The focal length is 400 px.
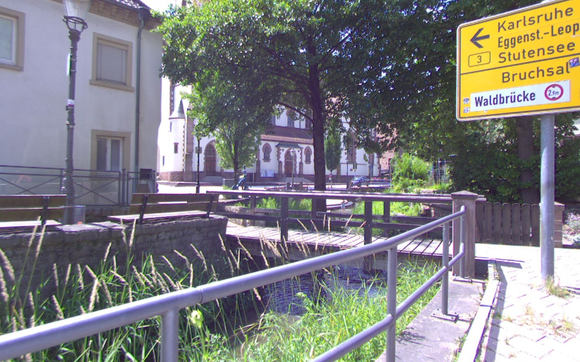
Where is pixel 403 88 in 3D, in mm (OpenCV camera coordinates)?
(4545, -3580, 15988)

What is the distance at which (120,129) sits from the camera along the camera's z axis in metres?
12.9

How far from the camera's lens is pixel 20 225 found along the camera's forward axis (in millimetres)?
4842

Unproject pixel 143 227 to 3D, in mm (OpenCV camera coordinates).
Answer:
(-2243, 674, 6071)

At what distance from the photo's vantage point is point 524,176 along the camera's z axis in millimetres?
14176

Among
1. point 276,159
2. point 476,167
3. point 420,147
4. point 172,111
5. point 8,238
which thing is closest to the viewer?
point 8,238

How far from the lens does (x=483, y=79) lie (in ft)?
16.7

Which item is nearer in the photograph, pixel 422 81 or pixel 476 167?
pixel 422 81

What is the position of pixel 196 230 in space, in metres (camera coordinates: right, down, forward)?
(-1.68, 0.85, 7.12)

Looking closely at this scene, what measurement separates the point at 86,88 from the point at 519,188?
15.2 meters

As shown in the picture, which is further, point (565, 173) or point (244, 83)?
point (565, 173)

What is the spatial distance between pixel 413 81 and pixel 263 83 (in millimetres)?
6013

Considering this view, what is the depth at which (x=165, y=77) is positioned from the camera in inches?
557

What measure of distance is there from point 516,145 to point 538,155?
1208 mm

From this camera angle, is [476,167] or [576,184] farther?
[476,167]

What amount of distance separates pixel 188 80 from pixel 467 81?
11610mm

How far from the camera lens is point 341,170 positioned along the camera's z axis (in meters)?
72.6

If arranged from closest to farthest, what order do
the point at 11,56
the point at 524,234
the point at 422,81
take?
1. the point at 524,234
2. the point at 11,56
3. the point at 422,81

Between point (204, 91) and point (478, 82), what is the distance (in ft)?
45.6

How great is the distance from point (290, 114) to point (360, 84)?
3967mm

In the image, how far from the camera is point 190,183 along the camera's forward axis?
49.2 metres

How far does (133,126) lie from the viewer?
43.6 ft

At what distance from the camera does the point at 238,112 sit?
12828 millimetres
